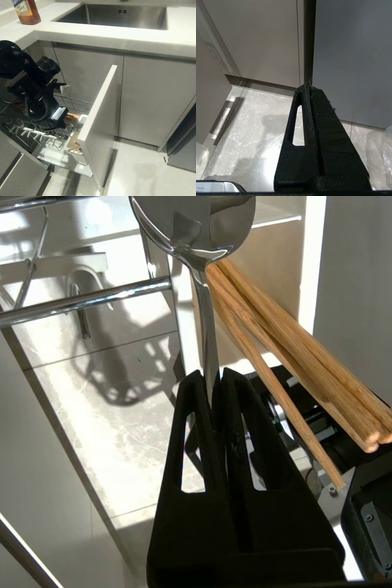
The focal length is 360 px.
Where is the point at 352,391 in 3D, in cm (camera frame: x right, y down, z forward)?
(7.4, 0.0, 16.8)

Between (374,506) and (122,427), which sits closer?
(374,506)

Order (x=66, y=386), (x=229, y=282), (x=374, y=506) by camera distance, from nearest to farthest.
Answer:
(x=229, y=282) → (x=374, y=506) → (x=66, y=386)

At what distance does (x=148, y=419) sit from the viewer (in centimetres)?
94.0

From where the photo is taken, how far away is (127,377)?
0.858 meters

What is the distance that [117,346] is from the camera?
2.654 ft

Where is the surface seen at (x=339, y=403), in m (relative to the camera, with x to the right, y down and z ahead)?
(0.069, 0.005, 0.171)

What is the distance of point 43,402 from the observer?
2.739 ft

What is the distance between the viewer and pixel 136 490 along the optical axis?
1.072 meters

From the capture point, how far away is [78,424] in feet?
2.947

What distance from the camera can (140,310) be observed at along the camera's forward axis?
0.776 metres

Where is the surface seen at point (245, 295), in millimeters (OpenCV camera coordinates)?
(31, -62, 229)

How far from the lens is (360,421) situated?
0.164 metres

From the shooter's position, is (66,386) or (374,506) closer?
(374,506)

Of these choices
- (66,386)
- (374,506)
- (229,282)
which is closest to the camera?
(229,282)

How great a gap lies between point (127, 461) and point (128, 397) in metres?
0.219

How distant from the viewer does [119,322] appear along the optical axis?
0.782 m

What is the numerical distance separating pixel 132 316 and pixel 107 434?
33.7cm

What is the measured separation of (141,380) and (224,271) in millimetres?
647

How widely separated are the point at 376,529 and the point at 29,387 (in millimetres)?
704

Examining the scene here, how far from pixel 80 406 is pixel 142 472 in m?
0.296

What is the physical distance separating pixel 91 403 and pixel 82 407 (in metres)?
0.024
